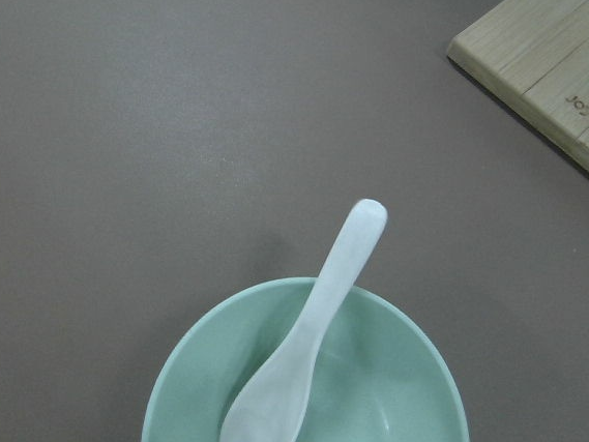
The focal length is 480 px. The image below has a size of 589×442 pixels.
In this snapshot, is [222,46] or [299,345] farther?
[222,46]

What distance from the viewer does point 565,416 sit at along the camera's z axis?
0.27 meters

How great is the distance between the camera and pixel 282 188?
310 mm

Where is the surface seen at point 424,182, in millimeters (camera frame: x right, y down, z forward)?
(86, -25, 316)

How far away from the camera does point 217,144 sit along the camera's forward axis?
0.32 metres

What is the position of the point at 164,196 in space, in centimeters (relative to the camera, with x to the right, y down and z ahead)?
(-8.2, -1.6, 30.4)

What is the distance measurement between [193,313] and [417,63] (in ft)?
0.78

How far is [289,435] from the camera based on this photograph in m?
0.23

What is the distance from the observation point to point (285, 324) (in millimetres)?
251

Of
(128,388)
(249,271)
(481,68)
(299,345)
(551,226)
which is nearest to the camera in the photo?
(299,345)

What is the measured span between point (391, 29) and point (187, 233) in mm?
218

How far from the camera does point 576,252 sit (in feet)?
0.99

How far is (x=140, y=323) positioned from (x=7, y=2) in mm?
265

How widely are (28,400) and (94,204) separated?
115mm

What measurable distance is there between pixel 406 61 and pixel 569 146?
0.418 feet

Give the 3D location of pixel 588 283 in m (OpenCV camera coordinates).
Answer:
(0.182, 0.038, 0.296)

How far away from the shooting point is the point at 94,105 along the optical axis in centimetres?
32.5

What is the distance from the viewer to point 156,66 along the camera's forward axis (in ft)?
1.11

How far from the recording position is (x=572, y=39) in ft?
1.14

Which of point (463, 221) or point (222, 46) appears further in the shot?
point (222, 46)

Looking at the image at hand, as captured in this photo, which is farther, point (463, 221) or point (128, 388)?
point (463, 221)

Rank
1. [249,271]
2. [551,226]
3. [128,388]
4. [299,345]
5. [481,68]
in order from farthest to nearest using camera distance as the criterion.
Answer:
1. [481,68]
2. [551,226]
3. [249,271]
4. [128,388]
5. [299,345]

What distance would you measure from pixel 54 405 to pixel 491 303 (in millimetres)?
251
